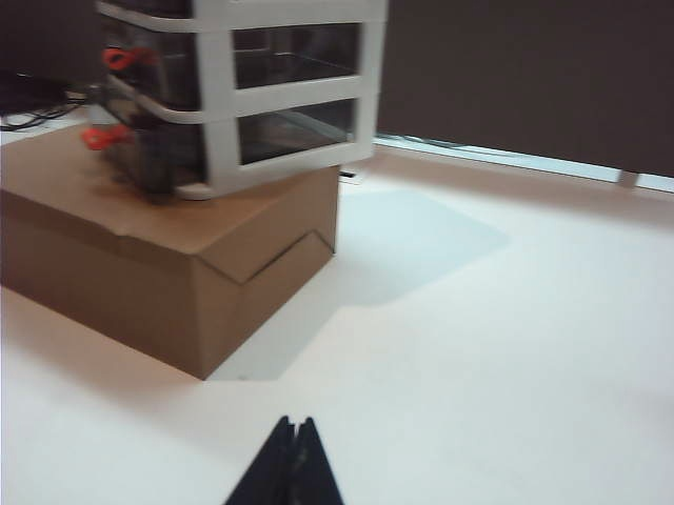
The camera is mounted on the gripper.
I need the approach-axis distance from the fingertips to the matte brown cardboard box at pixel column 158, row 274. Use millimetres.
161 millimetres
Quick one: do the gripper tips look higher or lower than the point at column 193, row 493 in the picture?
higher
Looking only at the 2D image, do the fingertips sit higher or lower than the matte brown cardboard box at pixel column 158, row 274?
lower
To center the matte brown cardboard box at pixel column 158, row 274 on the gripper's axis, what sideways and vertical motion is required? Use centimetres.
left 9.9 centimetres, down 7.2 centimetres
